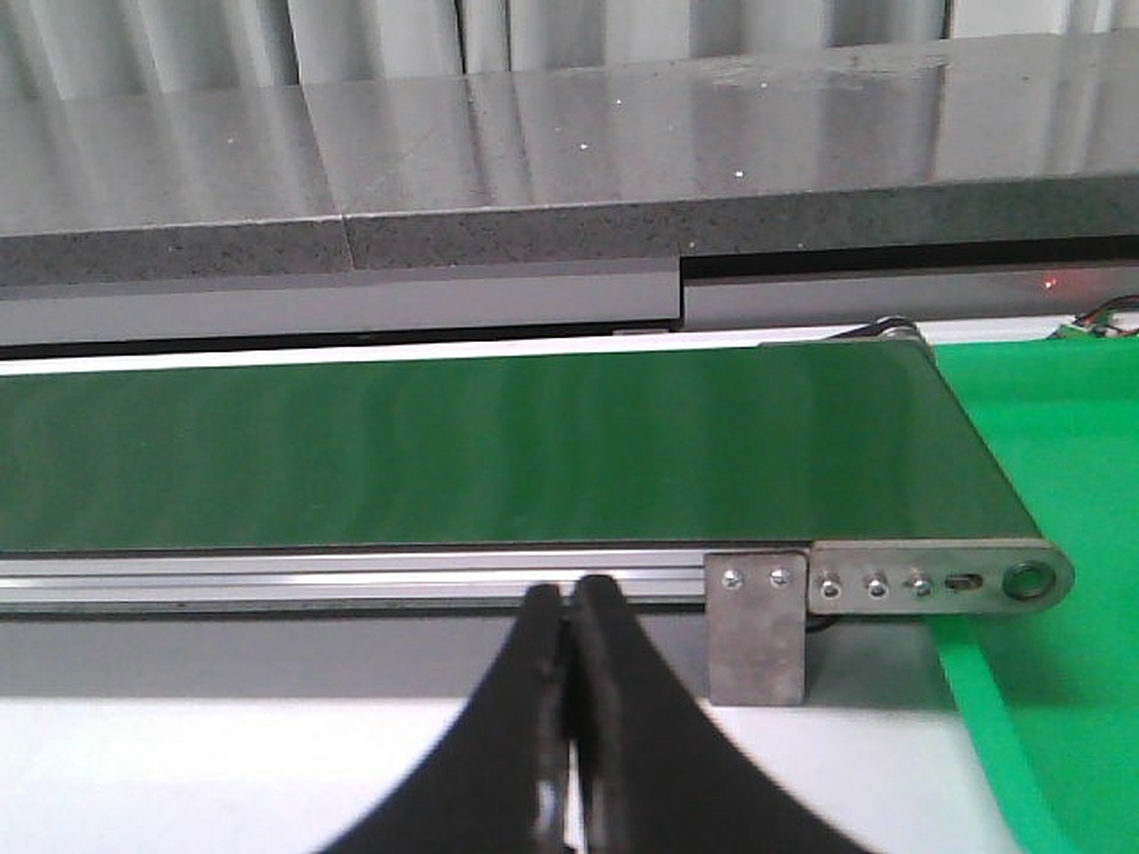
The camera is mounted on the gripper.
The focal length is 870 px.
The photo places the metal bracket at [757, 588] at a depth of 30 centimeters.
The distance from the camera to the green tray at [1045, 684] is 32 centimeters.
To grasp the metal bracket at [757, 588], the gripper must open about 3 centimeters.
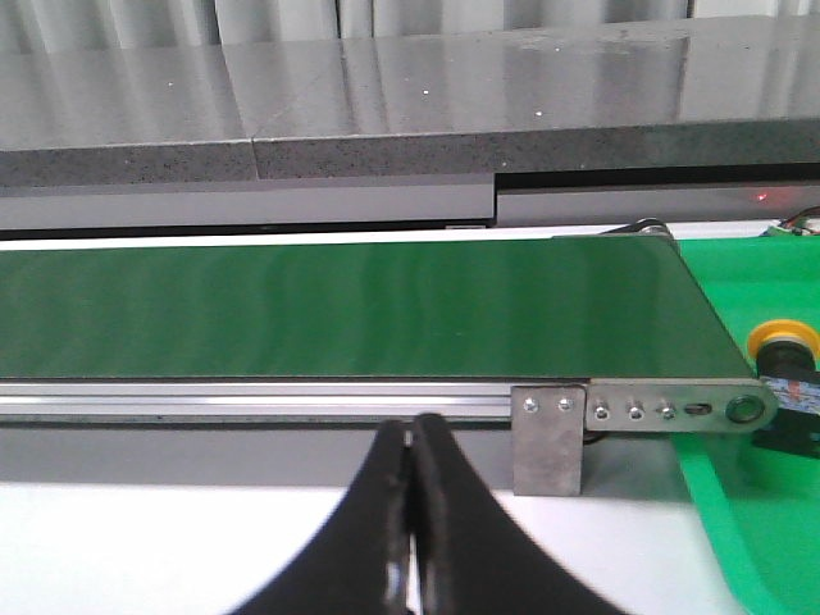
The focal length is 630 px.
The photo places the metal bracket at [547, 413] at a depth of 30 centimeters.
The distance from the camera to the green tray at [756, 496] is 31 centimeters.
